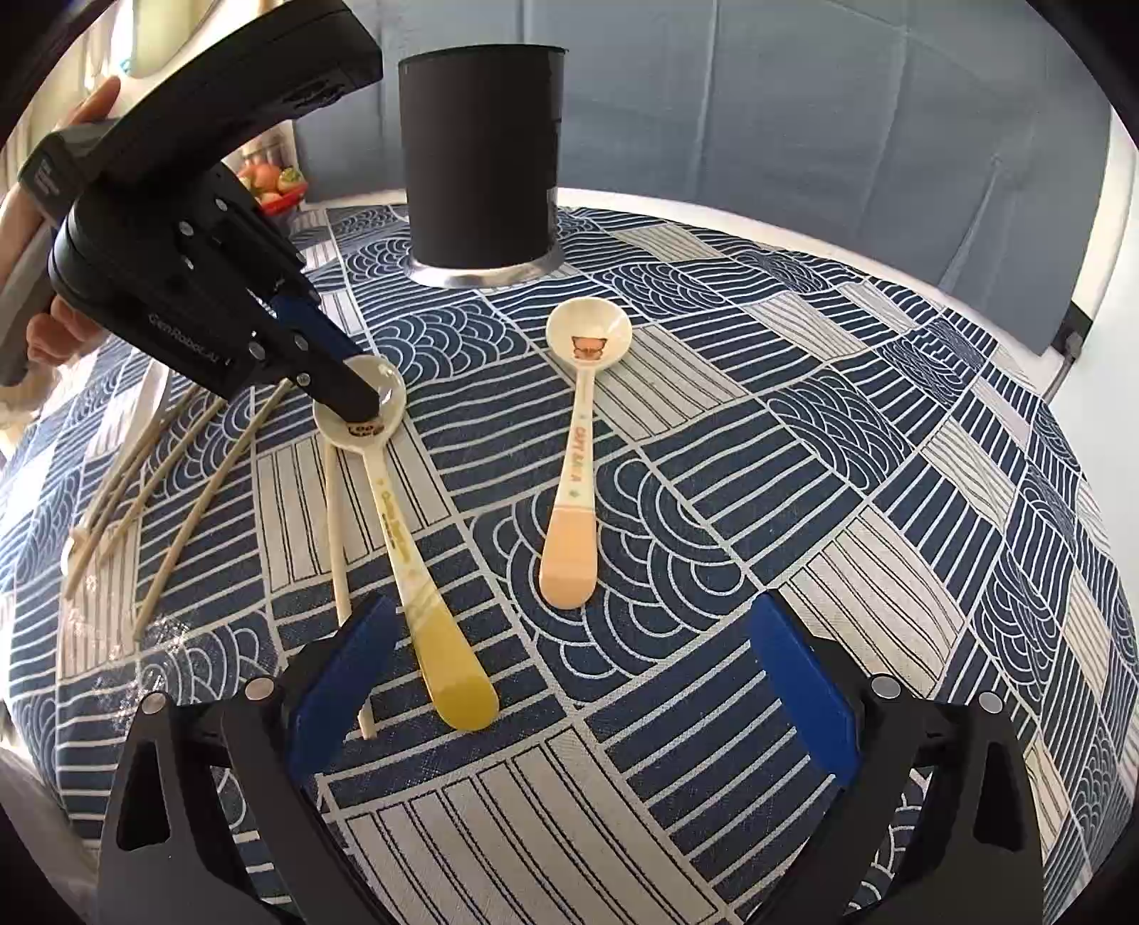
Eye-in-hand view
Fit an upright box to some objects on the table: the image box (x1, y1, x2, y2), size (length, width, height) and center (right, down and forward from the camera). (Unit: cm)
- white spoon: [539, 297, 632, 609], [15.4, 4.0, 1.6], [0.8, -1.8, 17.3] cm

